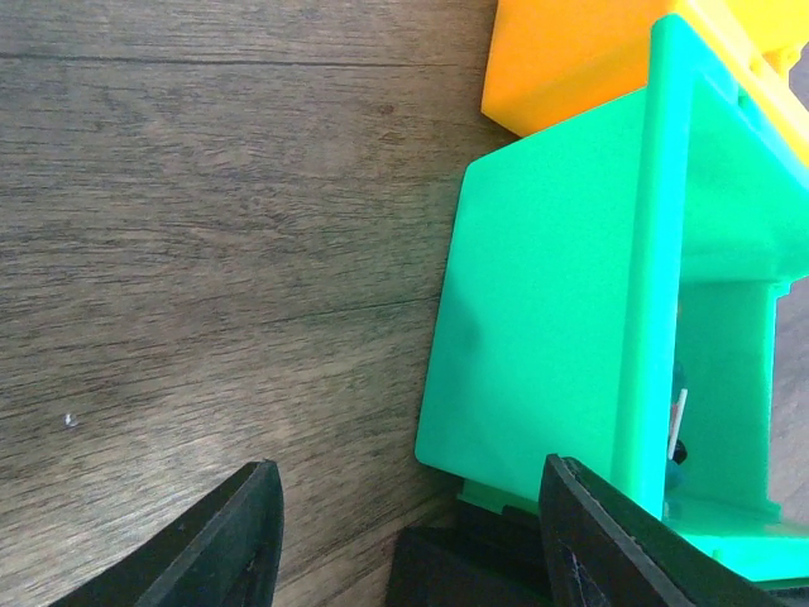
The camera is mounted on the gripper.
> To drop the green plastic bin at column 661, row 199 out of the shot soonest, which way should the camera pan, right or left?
Left.
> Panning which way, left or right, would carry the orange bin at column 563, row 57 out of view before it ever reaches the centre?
Left.
